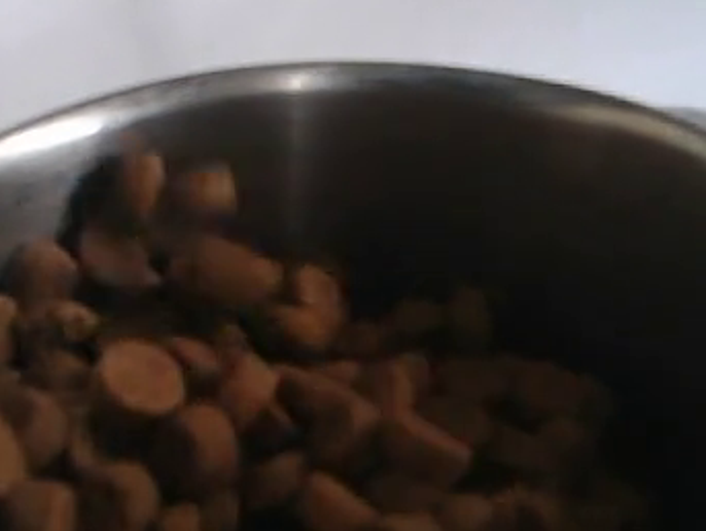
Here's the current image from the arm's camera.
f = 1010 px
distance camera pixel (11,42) 0.429 m
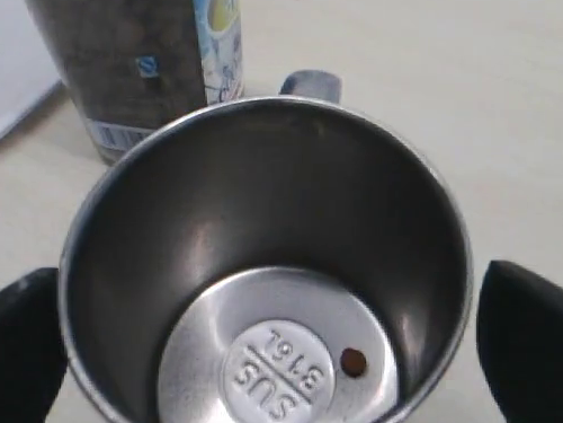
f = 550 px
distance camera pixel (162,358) 0.163 m
